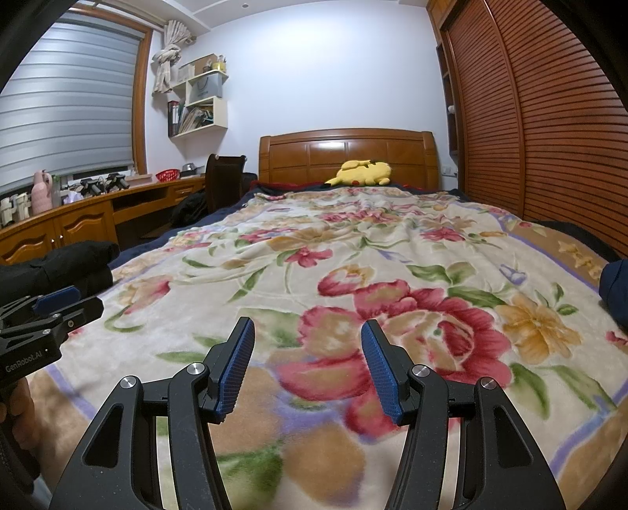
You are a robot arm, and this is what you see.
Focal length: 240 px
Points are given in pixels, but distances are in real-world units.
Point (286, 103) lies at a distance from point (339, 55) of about 69 cm.
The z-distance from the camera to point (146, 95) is 139 cm.
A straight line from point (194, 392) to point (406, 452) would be 6 cm long.
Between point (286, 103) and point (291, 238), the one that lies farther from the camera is point (286, 103).
